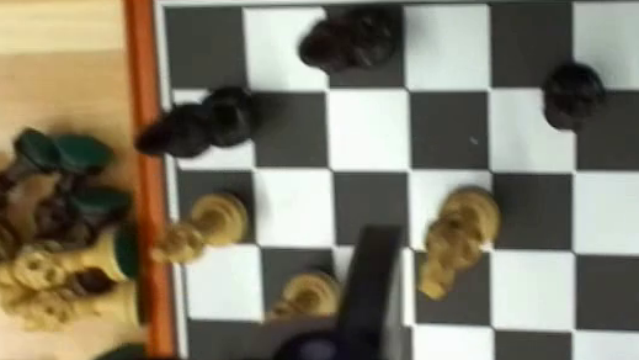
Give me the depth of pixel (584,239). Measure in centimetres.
Looks like 41.6 centimetres.
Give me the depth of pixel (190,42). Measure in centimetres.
Looks like 47.0 centimetres.
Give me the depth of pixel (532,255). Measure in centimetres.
Looks like 42.6 centimetres.
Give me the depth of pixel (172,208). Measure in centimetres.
Looks like 49.1 centimetres.
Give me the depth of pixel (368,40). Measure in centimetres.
Looks like 40.9 centimetres.
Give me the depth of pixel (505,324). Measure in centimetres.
Looks like 43.7 centimetres.
